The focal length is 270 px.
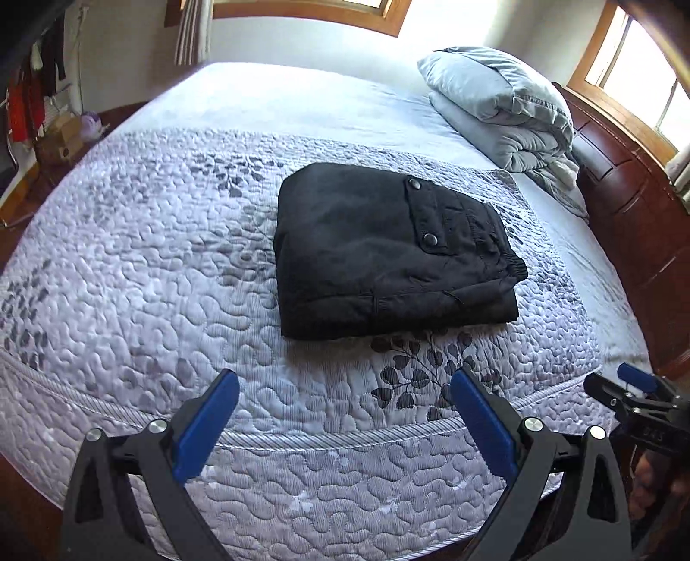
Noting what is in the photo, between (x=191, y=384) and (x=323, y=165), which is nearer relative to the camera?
(x=191, y=384)

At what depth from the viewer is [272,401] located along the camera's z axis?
23.2 cm

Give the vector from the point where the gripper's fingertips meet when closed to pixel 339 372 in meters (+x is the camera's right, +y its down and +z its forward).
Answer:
(-0.005, 0.047, 0.136)

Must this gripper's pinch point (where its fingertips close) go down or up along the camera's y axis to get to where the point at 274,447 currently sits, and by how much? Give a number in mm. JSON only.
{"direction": "down", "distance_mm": 109}

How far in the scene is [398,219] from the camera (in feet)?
1.010

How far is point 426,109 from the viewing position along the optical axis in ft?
3.152

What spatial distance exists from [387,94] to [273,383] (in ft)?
4.147

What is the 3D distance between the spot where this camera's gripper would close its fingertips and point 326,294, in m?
0.107

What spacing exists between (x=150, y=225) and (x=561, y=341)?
2.346ft

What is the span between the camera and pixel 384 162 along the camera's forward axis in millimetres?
569

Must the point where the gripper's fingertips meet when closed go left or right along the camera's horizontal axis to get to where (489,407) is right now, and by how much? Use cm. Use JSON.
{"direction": "right", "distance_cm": 5.4}

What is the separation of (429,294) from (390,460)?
6.88 inches

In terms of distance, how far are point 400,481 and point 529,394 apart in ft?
0.819

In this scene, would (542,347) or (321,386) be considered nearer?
(321,386)

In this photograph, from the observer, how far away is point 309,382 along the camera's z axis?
0.827 feet

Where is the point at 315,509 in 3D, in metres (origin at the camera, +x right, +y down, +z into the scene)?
(-0.027, 0.199, 0.182)

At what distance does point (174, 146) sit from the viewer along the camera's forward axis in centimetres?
43.0

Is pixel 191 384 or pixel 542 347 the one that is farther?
pixel 542 347

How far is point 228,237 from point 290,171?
0.209 metres

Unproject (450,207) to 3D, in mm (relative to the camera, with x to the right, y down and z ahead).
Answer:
(147, -118, 333)

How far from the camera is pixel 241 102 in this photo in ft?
2.058

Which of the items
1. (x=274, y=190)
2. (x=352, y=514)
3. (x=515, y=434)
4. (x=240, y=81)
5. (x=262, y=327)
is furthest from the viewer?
(x=240, y=81)

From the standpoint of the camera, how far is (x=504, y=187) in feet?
2.170

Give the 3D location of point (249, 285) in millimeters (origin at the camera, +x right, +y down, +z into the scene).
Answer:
(-108, -8, 291)

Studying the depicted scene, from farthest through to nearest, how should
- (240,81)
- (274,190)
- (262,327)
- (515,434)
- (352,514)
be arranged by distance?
(240,81)
(274,190)
(262,327)
(352,514)
(515,434)

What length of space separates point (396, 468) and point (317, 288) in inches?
7.81

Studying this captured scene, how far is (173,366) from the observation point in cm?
21.5
